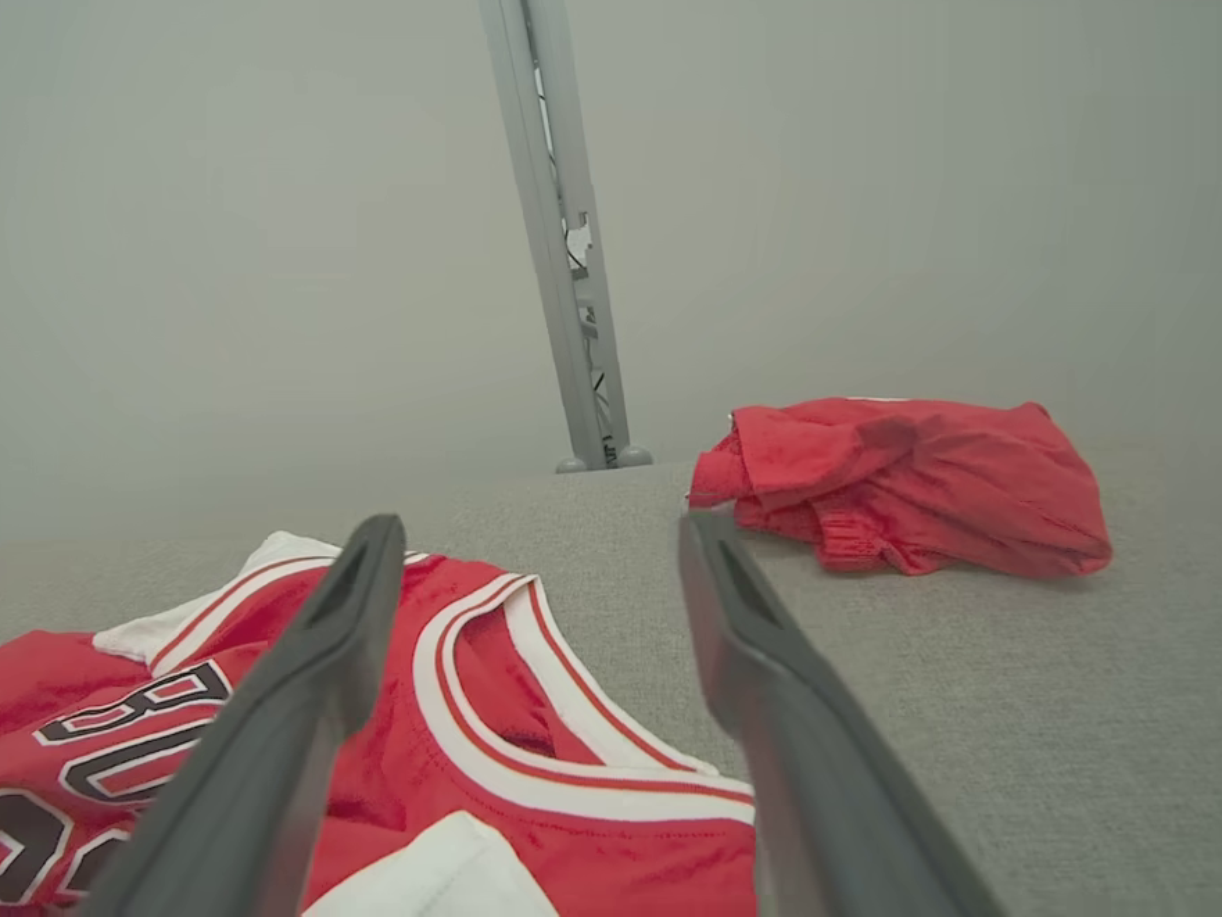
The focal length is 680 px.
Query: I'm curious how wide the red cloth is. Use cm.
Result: 7.5
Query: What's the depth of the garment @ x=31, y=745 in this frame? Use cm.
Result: 22.4
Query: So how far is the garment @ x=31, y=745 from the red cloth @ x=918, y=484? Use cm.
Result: 35.4
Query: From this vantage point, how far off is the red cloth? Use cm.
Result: 29.5
